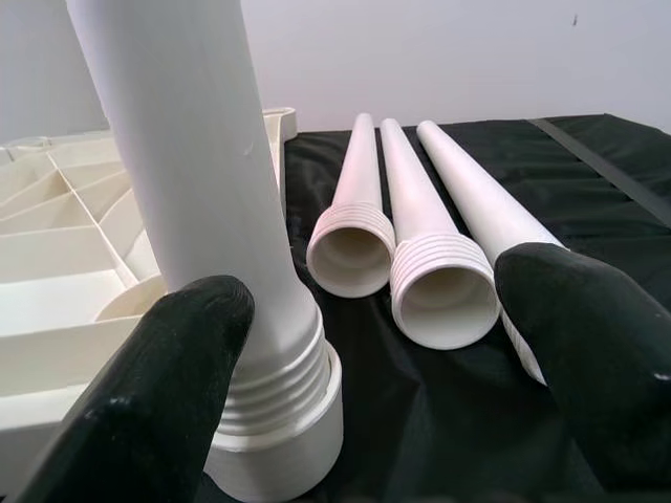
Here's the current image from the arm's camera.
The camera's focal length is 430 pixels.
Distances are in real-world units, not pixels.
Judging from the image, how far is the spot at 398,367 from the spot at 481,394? 3.9 cm
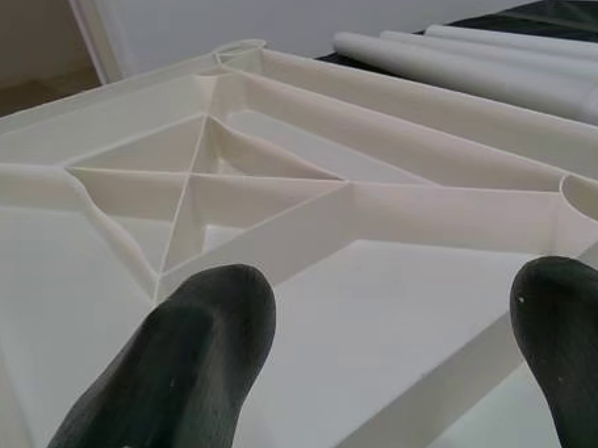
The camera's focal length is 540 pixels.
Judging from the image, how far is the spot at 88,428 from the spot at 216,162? 30.6 cm
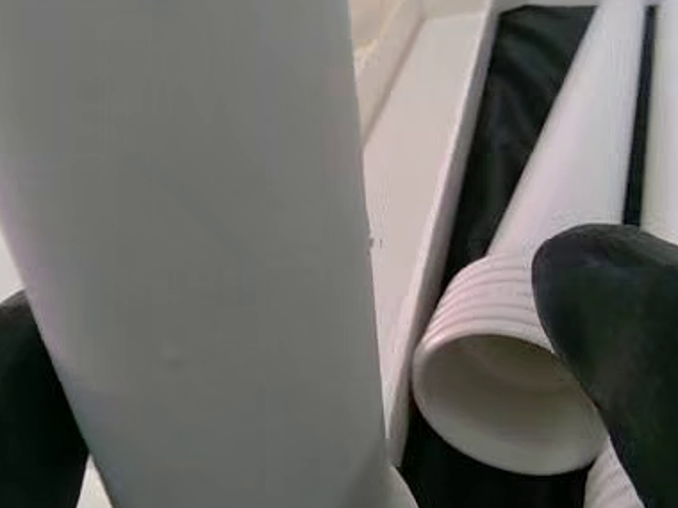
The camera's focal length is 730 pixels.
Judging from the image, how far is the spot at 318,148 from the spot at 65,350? 3.1 cm
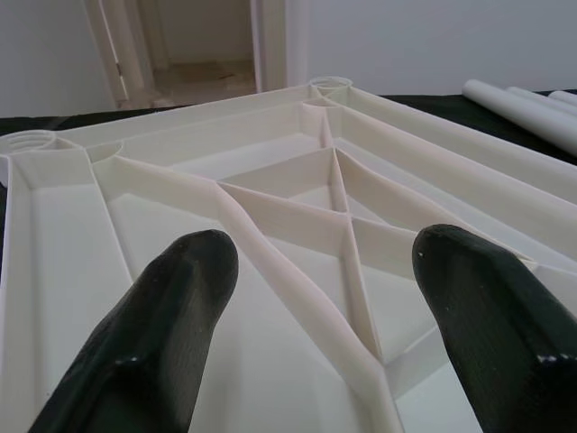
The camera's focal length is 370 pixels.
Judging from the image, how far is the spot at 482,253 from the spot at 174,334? 6.2 cm
